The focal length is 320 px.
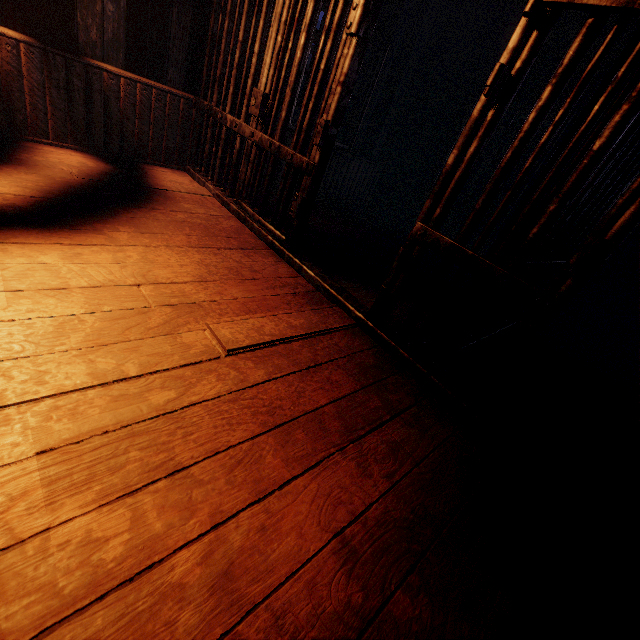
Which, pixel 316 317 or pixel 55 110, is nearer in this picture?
pixel 316 317

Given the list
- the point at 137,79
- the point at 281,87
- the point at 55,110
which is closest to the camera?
the point at 281,87

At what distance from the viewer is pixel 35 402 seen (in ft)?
3.83

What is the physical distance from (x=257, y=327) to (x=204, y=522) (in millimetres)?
1104

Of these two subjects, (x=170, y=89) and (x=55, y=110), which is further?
(x=170, y=89)

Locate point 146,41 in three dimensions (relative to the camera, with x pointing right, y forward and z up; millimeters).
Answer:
(-1788, 3297, 2869)

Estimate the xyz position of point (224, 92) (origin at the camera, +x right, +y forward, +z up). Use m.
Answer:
(-1.04, 3.49, 2.48)

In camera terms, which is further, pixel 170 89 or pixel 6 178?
pixel 170 89

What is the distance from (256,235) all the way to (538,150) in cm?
240

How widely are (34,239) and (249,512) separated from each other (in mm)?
2057

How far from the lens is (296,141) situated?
2812mm

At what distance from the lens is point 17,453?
3.35ft

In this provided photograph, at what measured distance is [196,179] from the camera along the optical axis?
4.01m

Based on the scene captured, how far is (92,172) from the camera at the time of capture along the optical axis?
3076mm

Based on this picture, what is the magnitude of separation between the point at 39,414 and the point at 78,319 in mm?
564

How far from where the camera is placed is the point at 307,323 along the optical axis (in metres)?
2.21

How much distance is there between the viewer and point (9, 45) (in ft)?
9.04

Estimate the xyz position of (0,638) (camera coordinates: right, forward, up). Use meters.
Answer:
(-0.72, 0.72, -0.72)

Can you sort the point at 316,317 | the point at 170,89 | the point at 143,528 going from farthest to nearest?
the point at 170,89 → the point at 316,317 → the point at 143,528

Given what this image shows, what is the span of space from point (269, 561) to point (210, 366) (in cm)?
88

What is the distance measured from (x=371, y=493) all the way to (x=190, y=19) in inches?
186

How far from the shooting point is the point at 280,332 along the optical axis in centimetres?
201

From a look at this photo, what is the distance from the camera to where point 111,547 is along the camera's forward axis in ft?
3.01
